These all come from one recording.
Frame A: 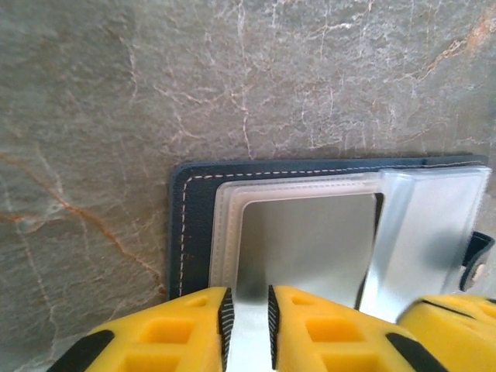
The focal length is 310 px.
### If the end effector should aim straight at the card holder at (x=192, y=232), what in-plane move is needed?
left 0.6 inches and up 1.0 inches

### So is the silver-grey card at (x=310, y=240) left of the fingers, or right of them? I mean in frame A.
right

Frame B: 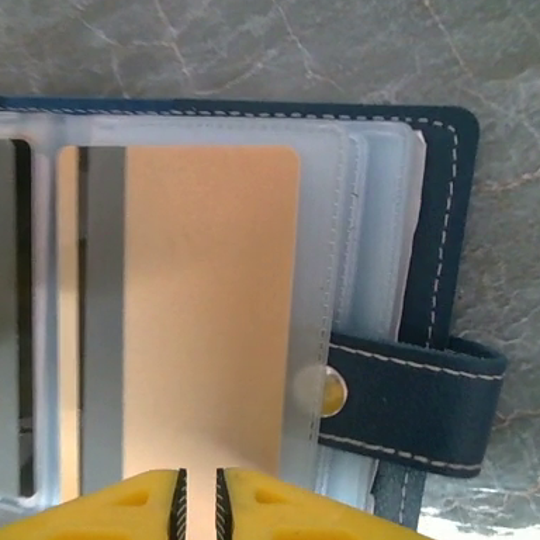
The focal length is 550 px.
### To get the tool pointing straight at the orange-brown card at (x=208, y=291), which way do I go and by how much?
right 0.1 inches and up 1.1 inches

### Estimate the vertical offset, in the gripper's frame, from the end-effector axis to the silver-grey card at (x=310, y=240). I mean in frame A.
up 0.4 inches

